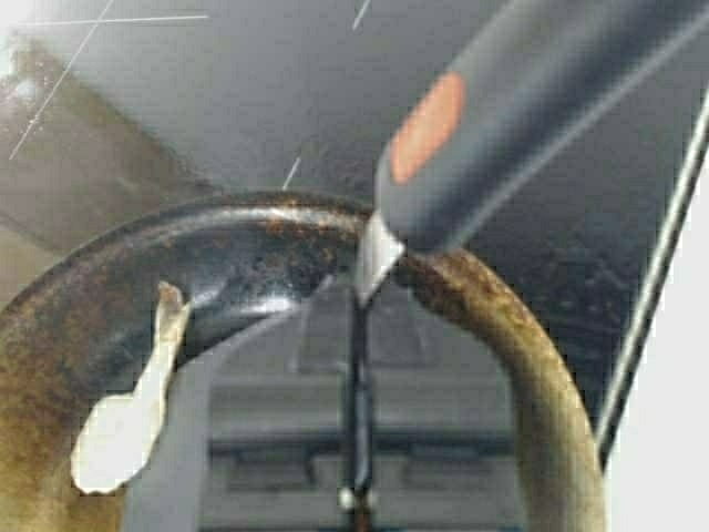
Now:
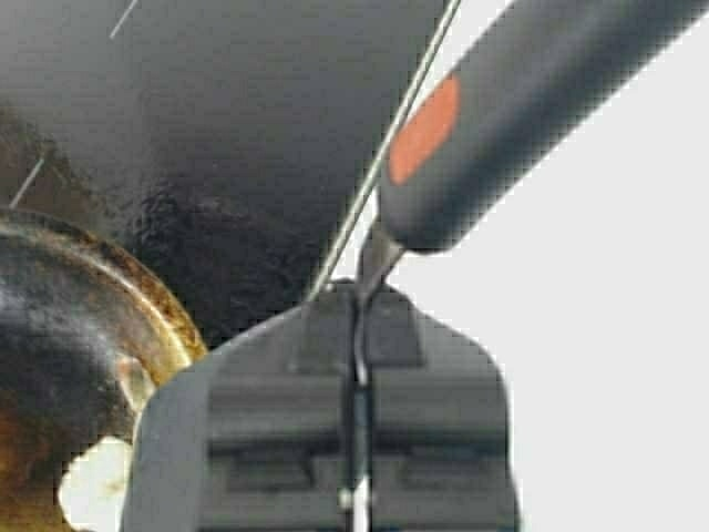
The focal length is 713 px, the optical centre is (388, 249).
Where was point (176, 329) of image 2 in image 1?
[500, 308]
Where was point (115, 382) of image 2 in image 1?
hidden
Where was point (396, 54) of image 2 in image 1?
out of view
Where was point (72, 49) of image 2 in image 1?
[311, 46]
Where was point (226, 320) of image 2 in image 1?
[544, 302]
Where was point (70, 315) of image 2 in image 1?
hidden
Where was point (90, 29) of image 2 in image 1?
[327, 24]
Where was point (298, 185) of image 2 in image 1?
[607, 142]
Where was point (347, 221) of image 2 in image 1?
[682, 173]
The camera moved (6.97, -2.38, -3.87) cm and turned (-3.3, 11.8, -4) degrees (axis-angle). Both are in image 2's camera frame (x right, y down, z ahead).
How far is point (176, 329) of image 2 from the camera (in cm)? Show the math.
Same point in image 1: (500, 308)
Lens distortion: small
Without the rotation = (500, 308) rotated by (3.3, -11.8, 4) degrees = (349, 269)
Disparity in x = 349 − 176 = 173 px
Pixels from centre = 349 − 388 = -39 px
Depth = (focal length × move right − pixels from centre × move ahead) ÷ disparity = (713 × 6.97 − (-39) × (-3.87)) ÷ 173 = (4969.61 − 150.93) ÷ 173 = 4818.68 ÷ 173 = 27.9 cm
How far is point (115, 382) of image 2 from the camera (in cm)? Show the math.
Same point in image 1: hidden, so can't triangulate
Depth ≈ 28.0 cm
